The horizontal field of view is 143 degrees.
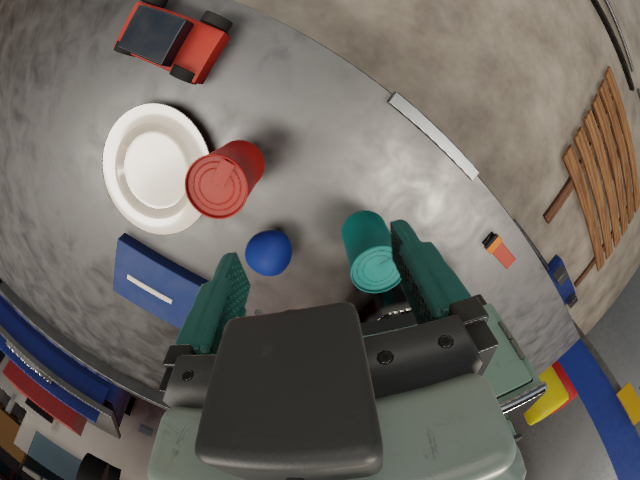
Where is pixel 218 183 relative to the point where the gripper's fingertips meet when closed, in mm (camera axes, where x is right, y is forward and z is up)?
(-87, 53, 60)

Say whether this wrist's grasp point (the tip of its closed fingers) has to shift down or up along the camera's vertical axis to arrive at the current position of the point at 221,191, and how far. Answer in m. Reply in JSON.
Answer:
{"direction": "up", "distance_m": 0.053}

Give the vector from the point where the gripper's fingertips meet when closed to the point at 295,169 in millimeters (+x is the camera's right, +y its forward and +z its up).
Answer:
(-26, 138, 93)

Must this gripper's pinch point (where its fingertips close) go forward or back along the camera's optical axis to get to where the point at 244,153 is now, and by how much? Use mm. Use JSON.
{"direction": "forward", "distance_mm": 77}

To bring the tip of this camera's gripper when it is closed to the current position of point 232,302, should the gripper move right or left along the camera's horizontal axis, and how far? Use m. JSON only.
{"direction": "left", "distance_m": 0.045}

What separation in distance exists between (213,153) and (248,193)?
49 millimetres

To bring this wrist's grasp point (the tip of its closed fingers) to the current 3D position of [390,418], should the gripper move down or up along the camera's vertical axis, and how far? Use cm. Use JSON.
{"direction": "down", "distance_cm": 3.1}

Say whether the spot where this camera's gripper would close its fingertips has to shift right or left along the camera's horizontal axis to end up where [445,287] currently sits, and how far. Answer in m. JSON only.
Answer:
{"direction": "right", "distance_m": 0.052}

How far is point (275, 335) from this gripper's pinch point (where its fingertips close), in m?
0.109

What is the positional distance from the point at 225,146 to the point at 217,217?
0.075 m

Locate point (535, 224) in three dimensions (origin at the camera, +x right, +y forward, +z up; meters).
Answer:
(1.480, 1.322, 0.106)

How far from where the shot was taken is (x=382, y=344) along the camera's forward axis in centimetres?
6.7

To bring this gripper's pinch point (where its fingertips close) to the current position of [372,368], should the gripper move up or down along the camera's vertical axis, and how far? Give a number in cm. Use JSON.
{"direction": "down", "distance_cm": 2.4}

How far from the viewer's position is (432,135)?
0.270 m

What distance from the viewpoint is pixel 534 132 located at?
3.341ft

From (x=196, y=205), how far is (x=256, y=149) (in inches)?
3.89

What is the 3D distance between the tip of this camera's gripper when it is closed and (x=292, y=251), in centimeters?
19.7

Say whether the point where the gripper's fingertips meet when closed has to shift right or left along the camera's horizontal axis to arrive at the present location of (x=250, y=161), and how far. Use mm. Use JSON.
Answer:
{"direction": "left", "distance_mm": 65}

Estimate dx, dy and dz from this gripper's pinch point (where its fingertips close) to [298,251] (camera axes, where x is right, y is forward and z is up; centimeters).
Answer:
(-2.7, 19.5, -0.6)

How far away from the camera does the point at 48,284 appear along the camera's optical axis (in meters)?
0.379
